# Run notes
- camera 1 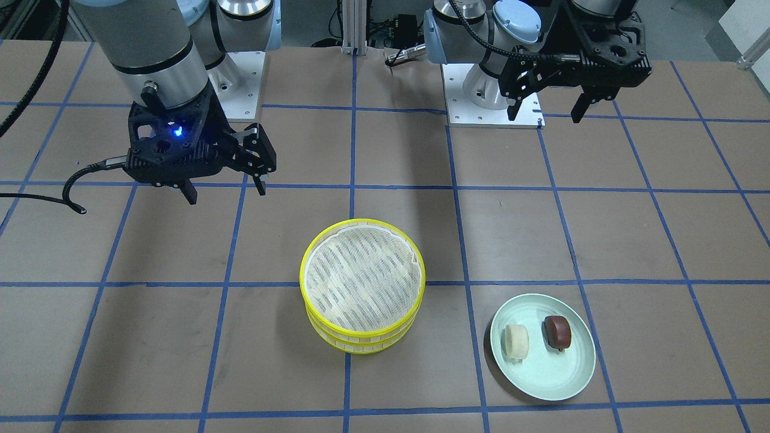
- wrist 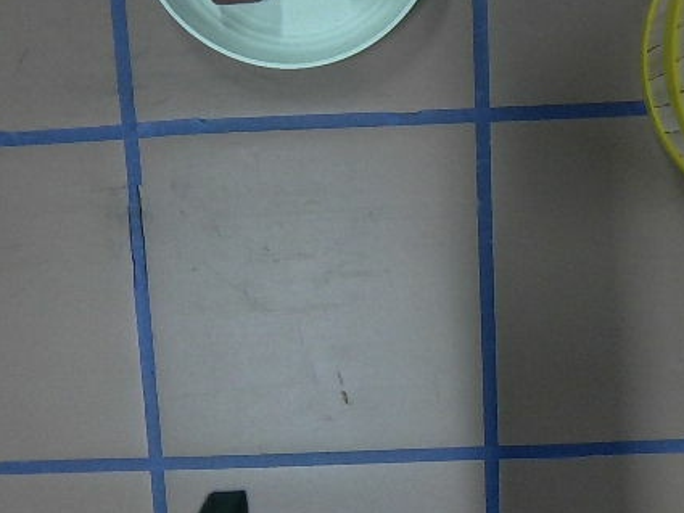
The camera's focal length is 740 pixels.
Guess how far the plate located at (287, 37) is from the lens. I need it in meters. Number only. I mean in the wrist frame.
0.498
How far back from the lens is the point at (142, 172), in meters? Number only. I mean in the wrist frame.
0.526
